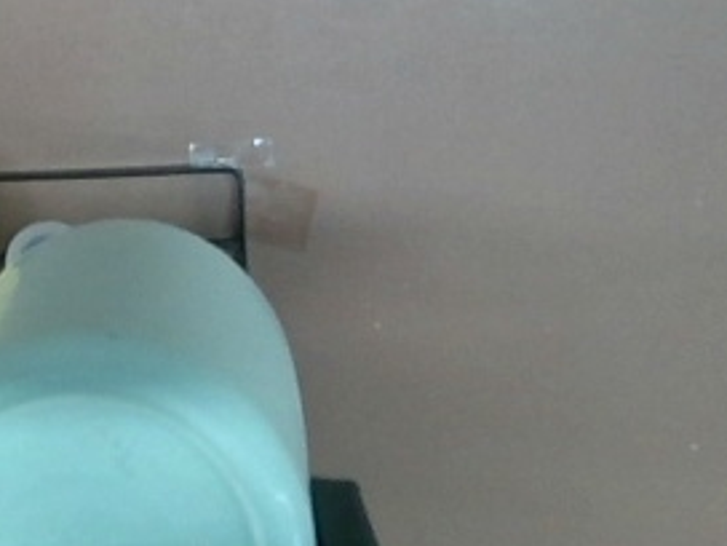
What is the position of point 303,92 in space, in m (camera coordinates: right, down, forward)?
(-0.022, -0.065, 0.369)

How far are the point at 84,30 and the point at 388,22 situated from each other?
109 mm

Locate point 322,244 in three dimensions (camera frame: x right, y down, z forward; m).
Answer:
(-0.016, -0.011, 0.381)

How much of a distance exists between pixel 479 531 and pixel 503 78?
6.54 inches

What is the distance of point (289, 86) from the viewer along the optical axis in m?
0.37

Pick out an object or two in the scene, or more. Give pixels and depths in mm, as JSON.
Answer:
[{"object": "mint cup", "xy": [92, 533], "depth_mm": 123}]

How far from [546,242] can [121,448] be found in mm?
283

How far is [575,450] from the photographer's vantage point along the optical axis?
0.40 meters

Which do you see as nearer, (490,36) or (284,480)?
(284,480)

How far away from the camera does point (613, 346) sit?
39.8cm

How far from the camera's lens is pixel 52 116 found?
0.36m

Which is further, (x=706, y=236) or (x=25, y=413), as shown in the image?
(x=706, y=236)

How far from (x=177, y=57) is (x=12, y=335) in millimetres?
248

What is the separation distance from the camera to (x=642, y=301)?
0.40m

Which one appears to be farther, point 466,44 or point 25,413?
point 466,44

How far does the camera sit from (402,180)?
379 millimetres

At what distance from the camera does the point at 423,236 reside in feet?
1.26

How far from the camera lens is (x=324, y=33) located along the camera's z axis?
0.37 m
